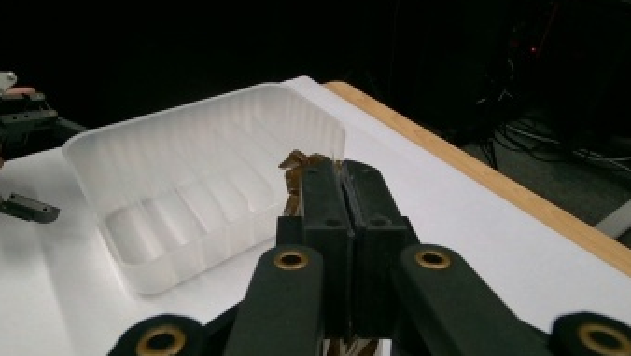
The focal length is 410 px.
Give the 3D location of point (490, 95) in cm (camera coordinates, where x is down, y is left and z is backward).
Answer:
(-34.4, -72.9, -170.1)

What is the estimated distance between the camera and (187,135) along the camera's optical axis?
0.42 metres

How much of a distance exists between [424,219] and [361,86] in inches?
49.26

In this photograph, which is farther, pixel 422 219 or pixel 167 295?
pixel 422 219

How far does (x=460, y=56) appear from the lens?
1.56 metres

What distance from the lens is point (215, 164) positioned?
0.46 metres

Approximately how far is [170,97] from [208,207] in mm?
964

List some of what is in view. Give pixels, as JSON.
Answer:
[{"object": "clear plastic tub", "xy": [187, 174]}]

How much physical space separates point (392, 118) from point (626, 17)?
67.4cm

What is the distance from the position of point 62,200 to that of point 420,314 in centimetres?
46.1

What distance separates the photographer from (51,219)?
360mm

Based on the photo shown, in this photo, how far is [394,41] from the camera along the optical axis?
1.48 m

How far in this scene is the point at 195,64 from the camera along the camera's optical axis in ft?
4.14

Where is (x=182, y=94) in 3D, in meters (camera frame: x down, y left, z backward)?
(-0.273, 0.431, -1.294)

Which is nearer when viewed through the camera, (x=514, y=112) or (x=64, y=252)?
(x=64, y=252)

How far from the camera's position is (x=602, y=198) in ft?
4.92

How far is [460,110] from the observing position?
1.68m

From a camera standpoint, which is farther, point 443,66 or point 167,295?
point 443,66
